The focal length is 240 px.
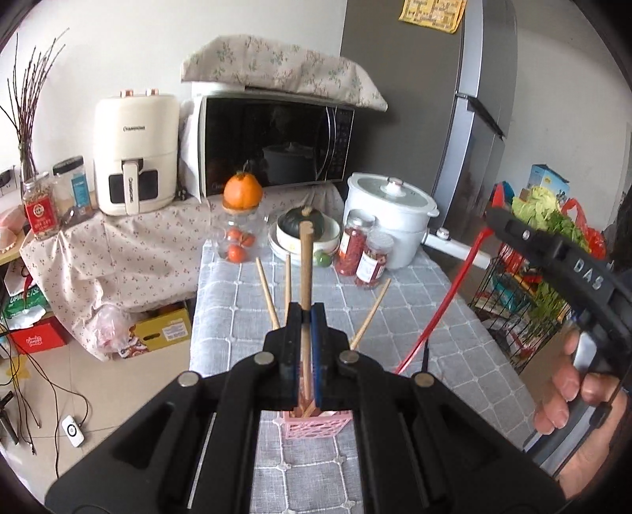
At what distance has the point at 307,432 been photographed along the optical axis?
23.0cm

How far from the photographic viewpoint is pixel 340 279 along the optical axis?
540 millimetres

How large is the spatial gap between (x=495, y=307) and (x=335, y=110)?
0.73m

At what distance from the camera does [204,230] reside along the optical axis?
0.61 metres

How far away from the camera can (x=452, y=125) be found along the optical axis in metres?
0.57

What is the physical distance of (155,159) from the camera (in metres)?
0.46

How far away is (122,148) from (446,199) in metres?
0.89

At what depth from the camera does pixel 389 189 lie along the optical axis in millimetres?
556

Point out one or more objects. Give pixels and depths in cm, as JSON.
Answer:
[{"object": "wooden handle", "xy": [305, 277], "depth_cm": 13.4}, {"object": "white pot", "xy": [389, 218], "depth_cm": 50.0}, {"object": "grey tablecloth", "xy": [454, 356], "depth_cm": 37.4}, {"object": "pink holder", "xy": [316, 427], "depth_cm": 22.0}]

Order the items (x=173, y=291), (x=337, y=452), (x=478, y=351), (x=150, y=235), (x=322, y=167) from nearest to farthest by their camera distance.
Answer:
(x=337, y=452) → (x=478, y=351) → (x=150, y=235) → (x=173, y=291) → (x=322, y=167)

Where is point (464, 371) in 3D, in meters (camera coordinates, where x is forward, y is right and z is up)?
(0.343, 0.301, -0.230)

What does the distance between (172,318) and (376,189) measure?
64.9cm

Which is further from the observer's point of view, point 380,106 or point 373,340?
point 380,106

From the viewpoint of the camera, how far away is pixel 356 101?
595 millimetres

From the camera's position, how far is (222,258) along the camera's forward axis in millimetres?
537

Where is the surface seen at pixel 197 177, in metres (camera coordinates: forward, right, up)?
(0.522, -0.257, 0.170)

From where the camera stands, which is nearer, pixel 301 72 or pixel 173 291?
pixel 301 72

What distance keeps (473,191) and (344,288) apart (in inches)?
28.98
